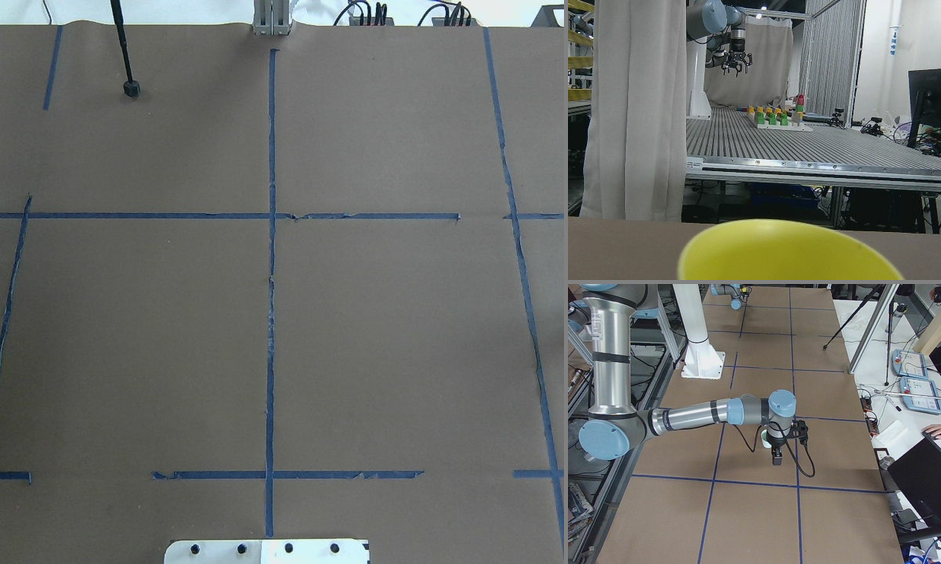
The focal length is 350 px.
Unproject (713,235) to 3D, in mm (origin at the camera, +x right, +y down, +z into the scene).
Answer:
(-16, 36, 132)

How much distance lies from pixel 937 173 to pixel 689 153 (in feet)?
2.578

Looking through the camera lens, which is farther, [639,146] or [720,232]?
[639,146]

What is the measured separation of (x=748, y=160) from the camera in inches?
42.25

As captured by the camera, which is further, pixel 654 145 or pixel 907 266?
pixel 654 145

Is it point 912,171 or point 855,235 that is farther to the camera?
point 912,171

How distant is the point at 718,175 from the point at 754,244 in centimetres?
92.4

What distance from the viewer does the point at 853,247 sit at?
131mm

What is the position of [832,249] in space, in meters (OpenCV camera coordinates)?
(0.030, 0.043, 0.137)

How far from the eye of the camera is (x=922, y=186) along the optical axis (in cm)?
112.7

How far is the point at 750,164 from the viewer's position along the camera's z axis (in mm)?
1065

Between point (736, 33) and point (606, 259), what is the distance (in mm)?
1568

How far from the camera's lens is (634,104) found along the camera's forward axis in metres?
0.945

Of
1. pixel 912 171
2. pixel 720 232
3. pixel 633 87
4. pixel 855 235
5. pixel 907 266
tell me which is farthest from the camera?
pixel 912 171

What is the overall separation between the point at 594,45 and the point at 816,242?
975mm

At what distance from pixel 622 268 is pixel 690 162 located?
71.3 centimetres

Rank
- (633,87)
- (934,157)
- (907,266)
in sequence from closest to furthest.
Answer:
(907,266) → (633,87) → (934,157)

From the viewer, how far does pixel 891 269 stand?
11.6cm

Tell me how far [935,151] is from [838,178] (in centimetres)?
57.5

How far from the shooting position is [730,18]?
1.648 meters

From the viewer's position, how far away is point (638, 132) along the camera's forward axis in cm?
94.9

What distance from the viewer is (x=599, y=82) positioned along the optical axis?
95.1 cm

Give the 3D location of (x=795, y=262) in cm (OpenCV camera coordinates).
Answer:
(1.7, 5.1, 14.6)
